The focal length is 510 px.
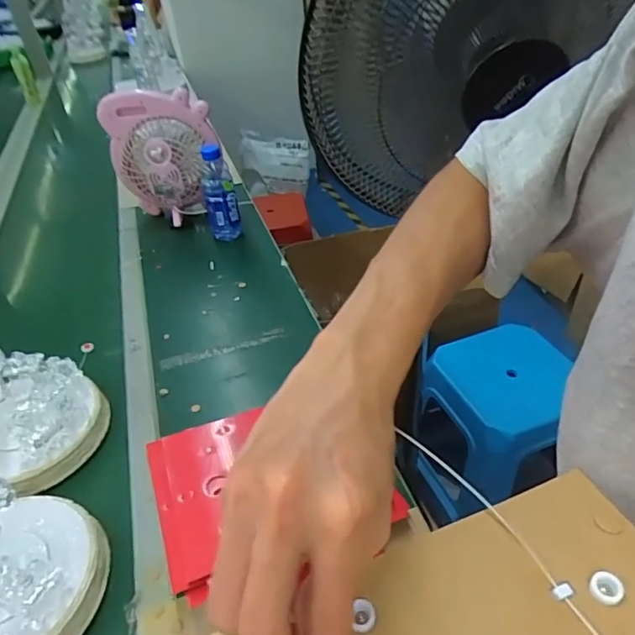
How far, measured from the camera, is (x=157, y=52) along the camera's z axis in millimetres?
2398

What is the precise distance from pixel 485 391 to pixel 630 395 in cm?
90.9

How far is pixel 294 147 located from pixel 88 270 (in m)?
1.000

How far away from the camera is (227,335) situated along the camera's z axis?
0.931 m

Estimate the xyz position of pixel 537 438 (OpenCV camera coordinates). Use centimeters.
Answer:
(45.1, 24.8, 103.9)

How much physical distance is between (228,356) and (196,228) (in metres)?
0.518

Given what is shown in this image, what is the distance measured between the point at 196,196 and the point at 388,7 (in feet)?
2.526

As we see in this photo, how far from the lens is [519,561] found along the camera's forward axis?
0.795 ft

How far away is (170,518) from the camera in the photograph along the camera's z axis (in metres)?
0.597

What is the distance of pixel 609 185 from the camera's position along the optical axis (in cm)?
27.9

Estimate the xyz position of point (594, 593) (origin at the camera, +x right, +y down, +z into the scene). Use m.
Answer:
(0.124, 0.123, 0.227)

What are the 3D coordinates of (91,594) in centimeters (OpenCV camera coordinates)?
(-24.9, 30.5, 56.1)

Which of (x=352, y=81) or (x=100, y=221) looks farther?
(x=100, y=221)

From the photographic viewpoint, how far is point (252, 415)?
0.729 metres

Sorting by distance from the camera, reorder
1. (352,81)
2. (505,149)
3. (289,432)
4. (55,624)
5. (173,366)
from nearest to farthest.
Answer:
(289,432)
(505,149)
(55,624)
(352,81)
(173,366)

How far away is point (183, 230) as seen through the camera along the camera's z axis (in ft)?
4.143

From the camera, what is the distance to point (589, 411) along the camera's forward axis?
27.1 centimetres

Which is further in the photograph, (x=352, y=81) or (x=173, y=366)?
(x=173, y=366)

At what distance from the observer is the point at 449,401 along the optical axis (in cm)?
110.6

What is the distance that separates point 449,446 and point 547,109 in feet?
3.738

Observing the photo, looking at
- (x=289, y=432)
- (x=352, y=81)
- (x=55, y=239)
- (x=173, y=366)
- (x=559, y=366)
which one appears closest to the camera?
(x=289, y=432)

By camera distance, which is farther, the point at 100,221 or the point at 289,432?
the point at 100,221

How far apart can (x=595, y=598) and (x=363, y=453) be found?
0.129 meters
